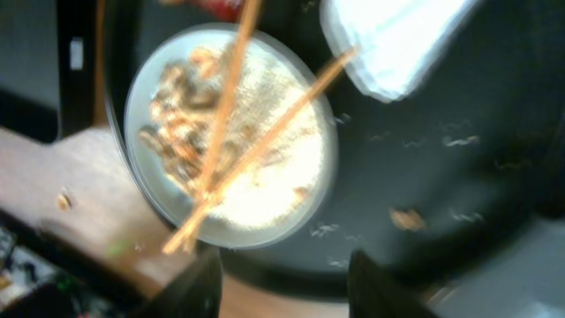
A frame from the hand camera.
I want to know how far point (83,260) is from the camera.
=> Roughly 377 mm.
Which is the more faraway one, point (84,262) or point (451,157)?
=> Point (84,262).
Can you tell me whether point (131,254) or point (290,35) is closer to the camera?
=> Point (290,35).
How far off is point (441,273) from whoever took this picture?
=> Roughly 233 mm.
Tell me the distance from the viewpoint to point (273,124).
=> Roughly 242 mm.
